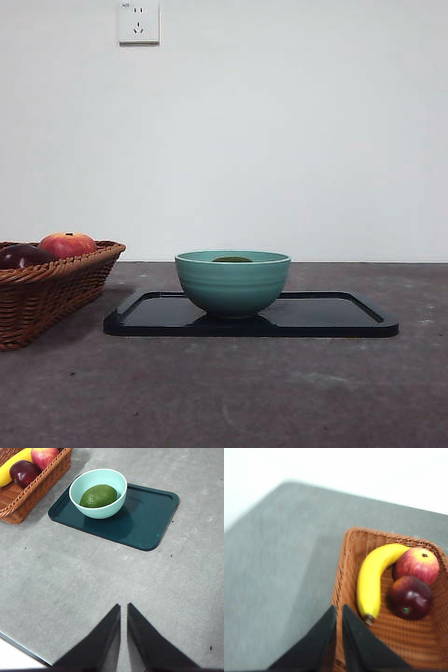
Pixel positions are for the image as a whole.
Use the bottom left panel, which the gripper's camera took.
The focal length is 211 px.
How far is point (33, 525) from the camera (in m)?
0.482
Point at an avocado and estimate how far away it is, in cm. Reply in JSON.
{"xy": [99, 496], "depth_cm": 42.7}
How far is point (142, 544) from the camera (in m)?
0.411
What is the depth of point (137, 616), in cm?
10.4
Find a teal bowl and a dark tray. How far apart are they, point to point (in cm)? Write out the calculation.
Teal bowl: at (105, 507), depth: about 40.1 cm
Dark tray: at (149, 517), depth: about 44.8 cm
Offset in the image plane: about 9.1 cm
Depth offset = 44.8 - 40.1 = 4.7 cm
Distance = sqrt(offset in the image plane^2 + depth offset^2) = sqrt(9.1^2 + 4.7^2) = 10.2 cm
